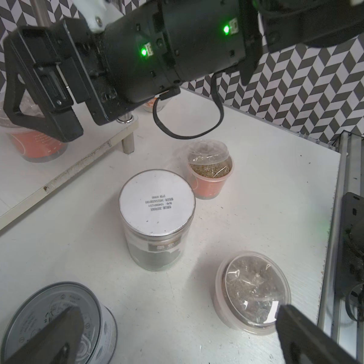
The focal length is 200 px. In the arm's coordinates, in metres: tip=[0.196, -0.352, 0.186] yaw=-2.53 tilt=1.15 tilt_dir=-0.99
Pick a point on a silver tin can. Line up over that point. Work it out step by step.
Silver tin can: pixel (74, 296)
Where the gripper would land: (159, 343)
Offset right in the picture: about -0.076 m
Offset up in the picture: about 0.025 m
Picture right, in the arm's axes = (cos(yaw), sin(yaw)) = (cos(-2.53), sin(-2.53)) = (-0.819, -0.574)
Picture up, in the arm's axes = (-sin(yaw), cos(yaw)) = (0.574, -0.819)
Move = offset right * picture right + offset up * picture up = -0.076 * (-0.819, -0.574) + 0.025 * (0.574, -0.819) = (0.077, 0.023) m
Goal = tip + move = (0.196, -0.352) + (0.077, 0.023) = (0.273, -0.329) m
Length of the move = sqrt(0.077^2 + 0.023^2) = 0.080 m
Already lined up (within 0.02 m)? 0.080 >= 0.02, so no
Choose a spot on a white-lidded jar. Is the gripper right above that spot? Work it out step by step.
White-lidded jar: pixel (156, 202)
Where the gripper would land: (159, 343)
Offset right in the picture: about -0.007 m
Offset up in the picture: about 0.109 m
Picture right, in the arm's axes = (cos(yaw), sin(yaw)) = (cos(-2.53), sin(-2.53)) = (-0.819, -0.574)
Picture up, in the arm's axes = (-sin(yaw), cos(yaw)) = (0.574, -0.819)
Move = offset right * picture right + offset up * picture up = -0.007 * (-0.819, -0.574) + 0.109 * (0.574, -0.819) = (0.068, -0.085) m
Goal = tip + move = (0.196, -0.352) + (0.068, -0.085) = (0.264, -0.437) m
Length of the move = sqrt(0.068^2 + (-0.085)^2) = 0.109 m
Lined up (within 0.02 m)? 0.109 >= 0.02, so no
